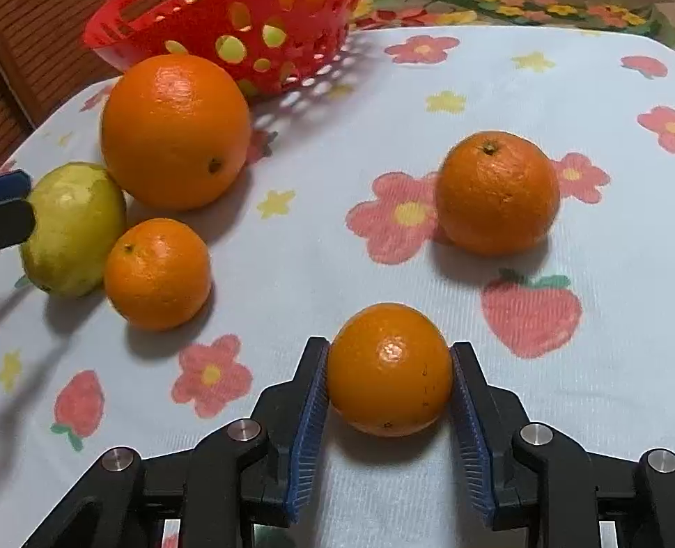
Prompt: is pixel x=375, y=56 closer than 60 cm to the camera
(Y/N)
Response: Y.

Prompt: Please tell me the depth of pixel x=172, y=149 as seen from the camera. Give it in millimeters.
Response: ~171 mm.

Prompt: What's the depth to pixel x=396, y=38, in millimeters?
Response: ~300 mm.

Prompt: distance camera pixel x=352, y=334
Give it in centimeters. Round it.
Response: ~11 cm.

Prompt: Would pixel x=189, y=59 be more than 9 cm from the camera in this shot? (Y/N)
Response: Y.

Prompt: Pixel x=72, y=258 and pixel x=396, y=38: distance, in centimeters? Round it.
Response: ~28 cm.

